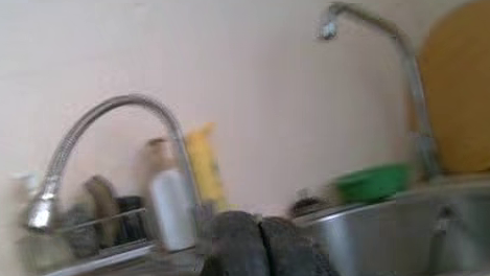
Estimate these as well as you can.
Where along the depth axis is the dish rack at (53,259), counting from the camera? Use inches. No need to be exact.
25 inches
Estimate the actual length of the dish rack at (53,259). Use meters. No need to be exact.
0.19 meters
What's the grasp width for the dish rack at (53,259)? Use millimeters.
72 millimeters
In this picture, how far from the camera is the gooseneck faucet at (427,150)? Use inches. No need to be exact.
29 inches
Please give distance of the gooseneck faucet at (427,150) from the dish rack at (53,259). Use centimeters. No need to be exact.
65 centimeters
